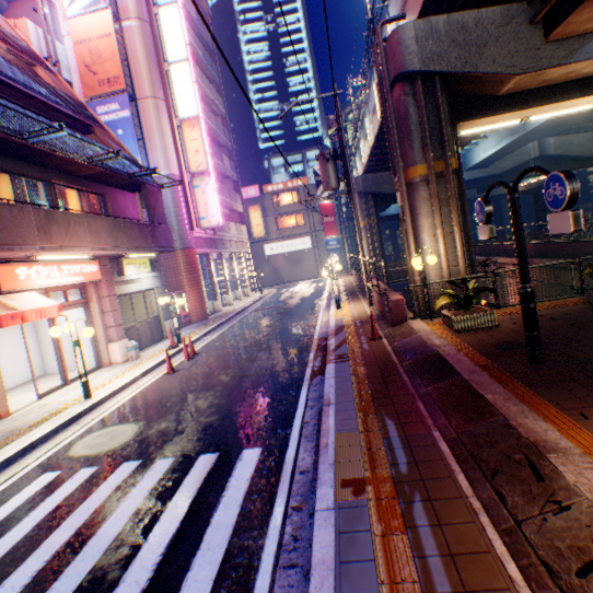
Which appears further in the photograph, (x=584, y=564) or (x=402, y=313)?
(x=402, y=313)

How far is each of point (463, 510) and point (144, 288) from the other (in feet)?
49.1

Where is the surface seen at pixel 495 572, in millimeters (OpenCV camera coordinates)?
(1639, 2271, 2993)

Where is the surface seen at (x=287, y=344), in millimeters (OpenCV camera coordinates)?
(-340, 1714, 12898)

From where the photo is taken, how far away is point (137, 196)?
16.9m

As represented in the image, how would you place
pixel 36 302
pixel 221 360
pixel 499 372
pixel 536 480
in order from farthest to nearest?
pixel 221 360
pixel 36 302
pixel 499 372
pixel 536 480

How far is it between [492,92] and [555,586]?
13.1 metres

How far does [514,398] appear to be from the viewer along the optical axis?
17.1 ft

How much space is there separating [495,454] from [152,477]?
500 centimetres

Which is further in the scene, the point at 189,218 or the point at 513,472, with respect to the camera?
the point at 189,218

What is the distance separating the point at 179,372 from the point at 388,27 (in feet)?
49.2

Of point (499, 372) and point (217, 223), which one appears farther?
point (217, 223)

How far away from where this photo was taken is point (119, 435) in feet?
24.8

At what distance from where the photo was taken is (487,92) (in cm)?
1125

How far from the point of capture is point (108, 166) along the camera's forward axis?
1251 cm

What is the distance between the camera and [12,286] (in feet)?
31.4

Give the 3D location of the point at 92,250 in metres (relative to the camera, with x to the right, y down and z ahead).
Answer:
(-6.66, -1.54, 11.41)

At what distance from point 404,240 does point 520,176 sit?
7.39 meters

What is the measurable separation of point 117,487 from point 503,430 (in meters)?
5.72

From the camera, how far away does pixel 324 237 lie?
4531cm

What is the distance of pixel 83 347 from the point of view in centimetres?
1386

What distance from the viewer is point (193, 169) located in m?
22.0

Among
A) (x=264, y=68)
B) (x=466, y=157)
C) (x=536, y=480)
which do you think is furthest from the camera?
(x=264, y=68)
